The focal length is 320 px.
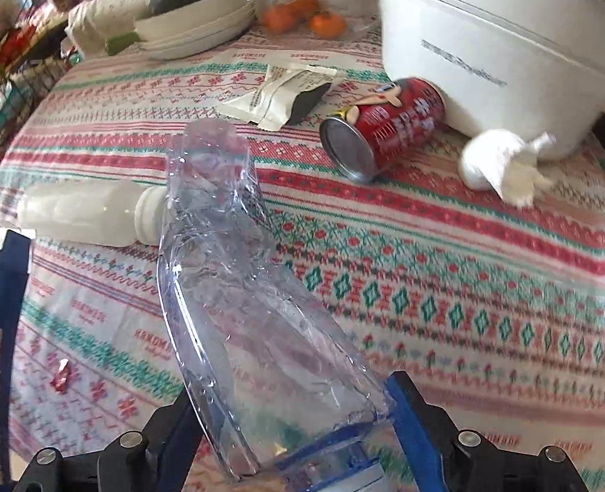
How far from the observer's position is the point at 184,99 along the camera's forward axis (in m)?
0.29

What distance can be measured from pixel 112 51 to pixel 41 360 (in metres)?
0.37

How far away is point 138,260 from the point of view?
0.679 feet

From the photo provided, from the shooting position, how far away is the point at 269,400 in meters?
0.08

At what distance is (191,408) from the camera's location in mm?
85

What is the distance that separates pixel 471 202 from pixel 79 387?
1.011 ft

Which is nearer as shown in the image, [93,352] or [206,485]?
[206,485]

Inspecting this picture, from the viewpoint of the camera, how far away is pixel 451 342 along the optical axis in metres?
0.16

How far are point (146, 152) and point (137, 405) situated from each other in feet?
0.70

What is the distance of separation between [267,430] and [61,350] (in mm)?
199

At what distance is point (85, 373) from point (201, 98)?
0.27 metres

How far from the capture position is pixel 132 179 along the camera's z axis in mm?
244

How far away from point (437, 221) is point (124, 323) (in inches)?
8.71

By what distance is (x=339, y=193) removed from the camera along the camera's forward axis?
21.5cm

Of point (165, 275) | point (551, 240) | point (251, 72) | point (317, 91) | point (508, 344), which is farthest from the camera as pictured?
point (251, 72)

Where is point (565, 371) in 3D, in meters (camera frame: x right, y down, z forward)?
(0.173, 0.073, 0.141)

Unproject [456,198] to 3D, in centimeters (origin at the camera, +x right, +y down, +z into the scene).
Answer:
(10.9, -3.7, 20.7)

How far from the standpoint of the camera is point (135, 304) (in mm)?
191

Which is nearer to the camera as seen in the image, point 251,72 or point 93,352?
point 93,352

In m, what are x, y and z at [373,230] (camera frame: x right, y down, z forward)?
(0.045, -0.011, 0.200)

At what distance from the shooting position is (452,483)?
0.178ft

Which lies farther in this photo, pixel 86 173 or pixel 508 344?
pixel 86 173

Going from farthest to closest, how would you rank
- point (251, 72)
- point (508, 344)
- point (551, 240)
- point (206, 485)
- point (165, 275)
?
point (251, 72)
point (551, 240)
point (508, 344)
point (206, 485)
point (165, 275)
